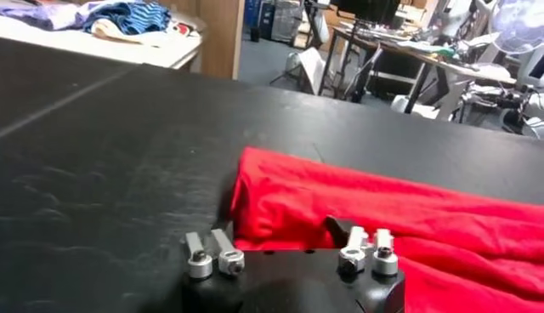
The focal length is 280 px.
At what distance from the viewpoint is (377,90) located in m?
3.922

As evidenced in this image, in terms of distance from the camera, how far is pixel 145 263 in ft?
0.627

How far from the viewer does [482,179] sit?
401 mm

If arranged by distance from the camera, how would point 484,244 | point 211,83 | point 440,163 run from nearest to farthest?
point 484,244
point 440,163
point 211,83

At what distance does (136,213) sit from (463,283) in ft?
0.819

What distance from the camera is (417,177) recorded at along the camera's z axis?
370 mm

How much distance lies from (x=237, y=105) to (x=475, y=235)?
1.185ft

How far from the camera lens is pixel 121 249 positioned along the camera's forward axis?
0.642ft

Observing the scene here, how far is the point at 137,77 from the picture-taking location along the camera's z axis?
1.604ft

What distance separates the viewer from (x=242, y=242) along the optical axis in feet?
0.703

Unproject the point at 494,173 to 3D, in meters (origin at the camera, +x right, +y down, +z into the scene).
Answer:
(0.342, 0.025, 0.426)

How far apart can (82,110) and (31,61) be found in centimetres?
21.7

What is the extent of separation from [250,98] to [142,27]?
0.433 meters

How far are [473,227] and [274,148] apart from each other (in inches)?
8.89

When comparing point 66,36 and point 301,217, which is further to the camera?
point 66,36

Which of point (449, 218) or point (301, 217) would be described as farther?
point (449, 218)

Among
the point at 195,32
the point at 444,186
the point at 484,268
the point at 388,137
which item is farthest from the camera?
the point at 195,32

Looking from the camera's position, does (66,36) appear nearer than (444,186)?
No

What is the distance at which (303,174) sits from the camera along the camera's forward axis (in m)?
0.281

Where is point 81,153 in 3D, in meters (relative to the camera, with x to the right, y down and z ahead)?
(-0.194, -0.004, 0.281)

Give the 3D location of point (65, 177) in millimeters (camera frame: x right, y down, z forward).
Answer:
(-184, 18, 247)

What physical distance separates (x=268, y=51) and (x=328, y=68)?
82.41 inches

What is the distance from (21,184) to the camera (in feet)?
0.756
